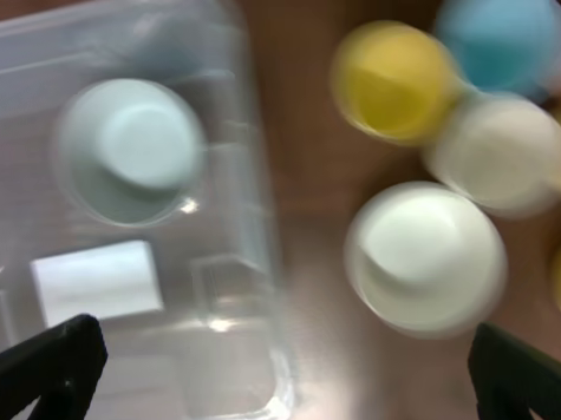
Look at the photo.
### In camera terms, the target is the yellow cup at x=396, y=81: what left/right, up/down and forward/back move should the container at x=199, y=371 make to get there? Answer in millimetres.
167 mm to the right, 256 mm up, 107 mm back.

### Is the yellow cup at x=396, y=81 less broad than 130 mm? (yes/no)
Yes.

